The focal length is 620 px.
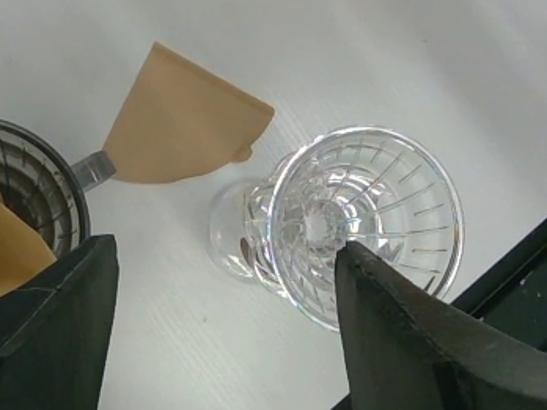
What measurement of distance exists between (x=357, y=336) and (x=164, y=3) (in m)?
0.43

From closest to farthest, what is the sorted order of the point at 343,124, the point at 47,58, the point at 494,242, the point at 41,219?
the point at 41,219 → the point at 47,58 → the point at 343,124 → the point at 494,242

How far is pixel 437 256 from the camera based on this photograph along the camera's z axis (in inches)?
12.99

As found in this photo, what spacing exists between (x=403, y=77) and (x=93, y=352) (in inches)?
18.93

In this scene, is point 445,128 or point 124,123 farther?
point 445,128

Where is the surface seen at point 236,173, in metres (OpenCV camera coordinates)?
(-0.031, -0.026, 0.510)

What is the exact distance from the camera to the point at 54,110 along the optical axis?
46.9cm

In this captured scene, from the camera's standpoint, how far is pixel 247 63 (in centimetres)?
51.6

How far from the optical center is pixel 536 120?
0.60 m

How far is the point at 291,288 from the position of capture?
30.3cm

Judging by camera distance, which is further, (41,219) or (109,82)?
(109,82)

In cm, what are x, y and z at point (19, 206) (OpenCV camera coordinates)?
(-12.2, 0.1, 28.7)

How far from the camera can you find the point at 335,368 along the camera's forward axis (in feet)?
1.74

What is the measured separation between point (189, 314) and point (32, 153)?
9.92 inches

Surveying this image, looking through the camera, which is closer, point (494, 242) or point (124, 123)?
point (124, 123)

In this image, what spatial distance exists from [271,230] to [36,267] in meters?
0.11

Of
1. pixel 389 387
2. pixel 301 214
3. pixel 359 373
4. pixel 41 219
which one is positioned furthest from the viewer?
pixel 301 214

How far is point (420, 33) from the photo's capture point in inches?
22.21

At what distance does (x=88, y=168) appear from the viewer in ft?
0.94

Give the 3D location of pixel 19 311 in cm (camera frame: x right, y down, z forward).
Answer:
(-4.0, 1.7, 9.4)

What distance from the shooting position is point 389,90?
553 millimetres

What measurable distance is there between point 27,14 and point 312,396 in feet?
1.27

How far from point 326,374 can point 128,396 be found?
165 mm
